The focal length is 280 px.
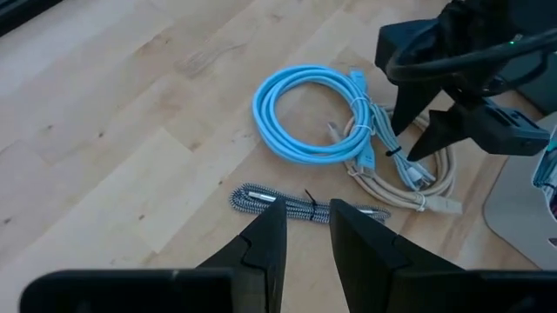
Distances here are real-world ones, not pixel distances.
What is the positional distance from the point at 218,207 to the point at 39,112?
0.216 meters

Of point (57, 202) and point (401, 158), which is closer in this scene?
point (57, 202)

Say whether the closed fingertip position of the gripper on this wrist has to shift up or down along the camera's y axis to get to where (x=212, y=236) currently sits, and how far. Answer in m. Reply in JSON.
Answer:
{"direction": "down", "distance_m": 0.058}

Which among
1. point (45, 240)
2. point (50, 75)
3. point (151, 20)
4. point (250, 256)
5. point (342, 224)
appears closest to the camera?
point (250, 256)

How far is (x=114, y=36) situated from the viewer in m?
0.338

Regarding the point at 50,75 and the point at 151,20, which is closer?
the point at 50,75

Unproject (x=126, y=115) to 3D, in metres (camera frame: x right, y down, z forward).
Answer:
(-0.170, -0.049, 0.309)

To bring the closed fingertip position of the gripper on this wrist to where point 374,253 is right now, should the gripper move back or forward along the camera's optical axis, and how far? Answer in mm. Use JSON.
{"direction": "back", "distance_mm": 44}

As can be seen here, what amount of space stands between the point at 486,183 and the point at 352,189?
0.180 meters

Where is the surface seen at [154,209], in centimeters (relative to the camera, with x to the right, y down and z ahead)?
(-12.8, 5.0, 28.3)

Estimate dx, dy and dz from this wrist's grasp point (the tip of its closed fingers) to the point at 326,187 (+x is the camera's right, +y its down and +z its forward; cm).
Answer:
(4.2, 1.3, 20.9)

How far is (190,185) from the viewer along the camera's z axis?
296 mm

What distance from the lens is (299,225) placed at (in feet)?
0.982

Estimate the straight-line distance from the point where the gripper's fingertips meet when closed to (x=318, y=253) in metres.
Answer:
0.203

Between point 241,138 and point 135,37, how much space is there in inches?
7.25

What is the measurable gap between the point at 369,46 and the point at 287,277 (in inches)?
12.71

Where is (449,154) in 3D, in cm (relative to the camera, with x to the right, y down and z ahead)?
(20.4, -0.6, 33.9)

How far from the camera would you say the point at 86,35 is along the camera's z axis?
0.333 meters

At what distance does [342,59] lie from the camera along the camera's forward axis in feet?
1.249

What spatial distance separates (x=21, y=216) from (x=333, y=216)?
31.3cm

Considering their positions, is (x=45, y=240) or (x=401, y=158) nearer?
(x=45, y=240)

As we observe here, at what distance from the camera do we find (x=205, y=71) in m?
0.342

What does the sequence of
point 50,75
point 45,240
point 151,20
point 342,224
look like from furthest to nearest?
point 151,20
point 50,75
point 45,240
point 342,224

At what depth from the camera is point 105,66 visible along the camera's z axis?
1.063 feet

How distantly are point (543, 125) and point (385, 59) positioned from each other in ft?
0.896

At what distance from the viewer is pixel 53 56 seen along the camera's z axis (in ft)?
1.042

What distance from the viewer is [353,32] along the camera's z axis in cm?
39.9
